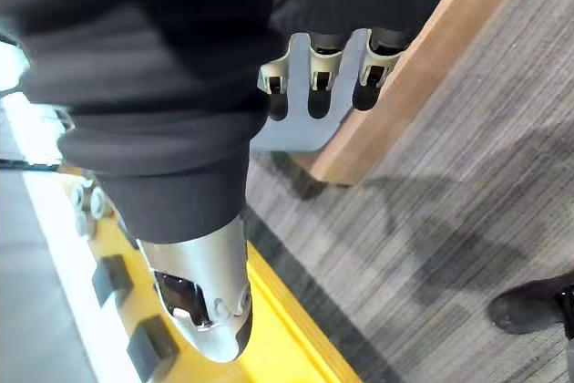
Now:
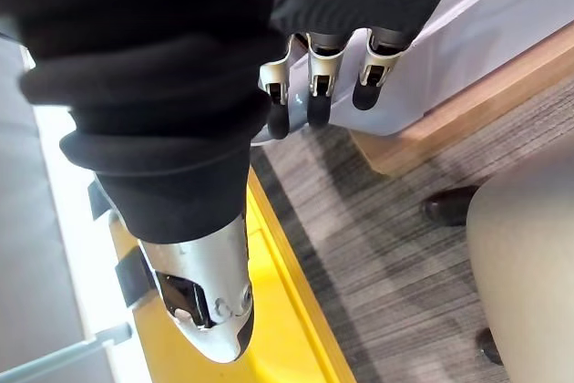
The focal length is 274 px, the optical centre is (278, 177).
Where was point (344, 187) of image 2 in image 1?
[319, 208]
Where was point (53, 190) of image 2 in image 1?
[67, 295]
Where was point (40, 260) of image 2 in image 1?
[62, 367]
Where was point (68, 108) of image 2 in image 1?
on the gripper
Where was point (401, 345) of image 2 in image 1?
[422, 349]
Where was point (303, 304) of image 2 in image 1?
[297, 326]
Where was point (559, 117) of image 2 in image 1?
[470, 88]
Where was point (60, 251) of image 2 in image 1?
[80, 353]
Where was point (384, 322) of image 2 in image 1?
[397, 330]
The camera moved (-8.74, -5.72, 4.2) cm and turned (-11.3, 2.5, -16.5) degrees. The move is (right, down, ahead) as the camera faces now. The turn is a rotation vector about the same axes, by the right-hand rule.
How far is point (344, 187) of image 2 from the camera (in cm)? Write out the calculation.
Same point in image 1: (319, 208)
Lens distortion: small
Without the rotation = (319, 208) rotated by (11.3, -2.5, 16.5) degrees = (304, 163)
Parallax in x = 304 - 344 = -40 px
Pixels from centre = 304 - 278 = 26 px
Depth = (focal length * move right - pixels from centre * move ahead) / parallax = (274 * (-8.74) - 26 * 4.2) / (-40) = (-2394.76 - 109.2) / (-40) = -2503.96 / (-40) = 62.6 cm
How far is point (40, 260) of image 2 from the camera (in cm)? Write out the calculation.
Same point in image 1: (62, 367)
Lens distortion: small
Without the rotation = (62, 367) rotated by (11.3, -2.5, 16.5) degrees = (26, 238)
Parallax in y = 238 - 260 = -22 px
Pixels from centre = 238 - 177 = 61 px
Depth = (focal length * move down - pixels from centre * move ahead) / parallax = (274 * (-5.72) - 61 * 4.2) / (-22) = (-1567.28 - 256.2) / (-22) = -1823.48 / (-22) = 82.9 cm
